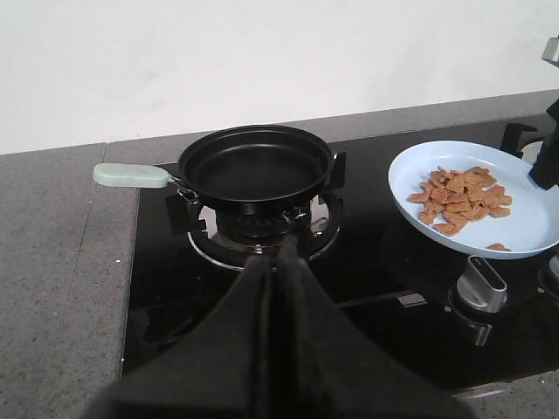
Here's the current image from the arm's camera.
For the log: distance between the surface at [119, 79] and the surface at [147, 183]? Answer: Roughly 0.32 m in a straight line.
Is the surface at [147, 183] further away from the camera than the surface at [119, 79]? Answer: No.
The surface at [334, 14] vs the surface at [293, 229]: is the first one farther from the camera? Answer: Yes.
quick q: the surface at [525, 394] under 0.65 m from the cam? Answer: Yes.
